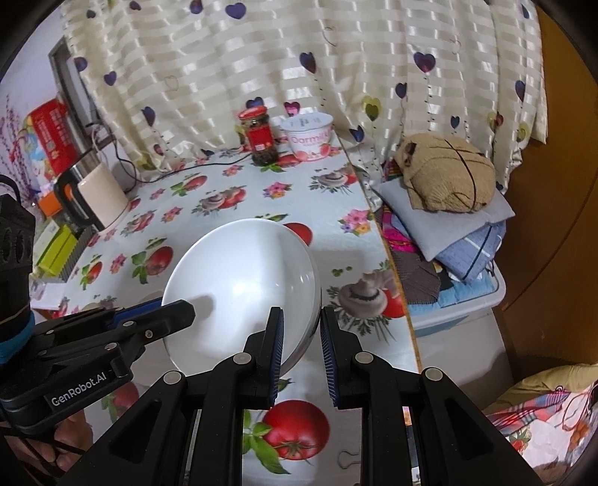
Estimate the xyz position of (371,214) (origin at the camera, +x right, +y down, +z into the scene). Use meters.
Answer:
(0.108, -0.060, 0.327)

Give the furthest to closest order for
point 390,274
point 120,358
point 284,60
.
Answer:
point 284,60
point 390,274
point 120,358

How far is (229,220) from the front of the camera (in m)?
0.395

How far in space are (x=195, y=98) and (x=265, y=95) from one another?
0.191 metres

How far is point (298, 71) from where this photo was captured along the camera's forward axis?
44.7 cm

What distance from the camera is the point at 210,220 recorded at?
405mm

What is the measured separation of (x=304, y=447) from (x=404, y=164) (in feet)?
2.033

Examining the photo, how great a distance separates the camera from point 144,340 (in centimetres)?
10.4

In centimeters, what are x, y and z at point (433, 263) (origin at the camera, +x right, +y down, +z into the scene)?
(37.8, 2.6, 56.6)

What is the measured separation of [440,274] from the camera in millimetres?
562

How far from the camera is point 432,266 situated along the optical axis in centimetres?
55.2

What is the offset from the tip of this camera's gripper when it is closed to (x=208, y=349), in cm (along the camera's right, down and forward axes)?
(-6.5, 3.1, 1.6)

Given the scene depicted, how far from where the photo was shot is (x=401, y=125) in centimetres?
51.4

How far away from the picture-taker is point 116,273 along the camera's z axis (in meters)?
0.371

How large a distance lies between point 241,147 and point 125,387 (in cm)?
63.7

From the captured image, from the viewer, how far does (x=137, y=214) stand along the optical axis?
503 millimetres

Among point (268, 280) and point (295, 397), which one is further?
point (295, 397)

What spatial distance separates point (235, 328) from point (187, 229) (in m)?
0.307

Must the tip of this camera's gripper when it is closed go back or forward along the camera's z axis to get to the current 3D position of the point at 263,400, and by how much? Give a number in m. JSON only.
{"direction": "back", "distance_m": 0.065}

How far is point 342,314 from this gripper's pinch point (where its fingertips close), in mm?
133

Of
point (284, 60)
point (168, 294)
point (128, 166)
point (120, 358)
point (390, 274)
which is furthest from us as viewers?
point (128, 166)

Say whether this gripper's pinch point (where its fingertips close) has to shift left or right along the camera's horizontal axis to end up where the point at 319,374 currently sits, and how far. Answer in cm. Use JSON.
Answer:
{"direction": "right", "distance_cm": 2.0}

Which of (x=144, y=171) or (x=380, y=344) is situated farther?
(x=144, y=171)

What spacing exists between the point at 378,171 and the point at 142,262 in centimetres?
64.7

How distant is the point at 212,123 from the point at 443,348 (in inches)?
45.03

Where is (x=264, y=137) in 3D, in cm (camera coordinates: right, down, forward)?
(-7.4, -25.4, 44.9)

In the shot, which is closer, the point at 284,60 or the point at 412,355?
the point at 412,355
